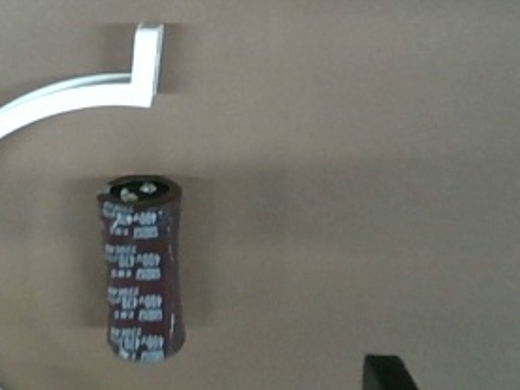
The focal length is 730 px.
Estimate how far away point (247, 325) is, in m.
0.292
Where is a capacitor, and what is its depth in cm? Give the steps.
Location: (144, 266)
Edge pixels: (138, 175), (144, 360)
Span in pixels = √((144 − 138)² + (360 − 175)²) = 185 px
Actual span ≈ 6.6 cm
Depth = focal length × actual span / span in pixels = 730 × 6.6 / 185 = 26.0 cm
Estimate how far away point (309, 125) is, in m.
0.268
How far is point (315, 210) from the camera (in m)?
0.278
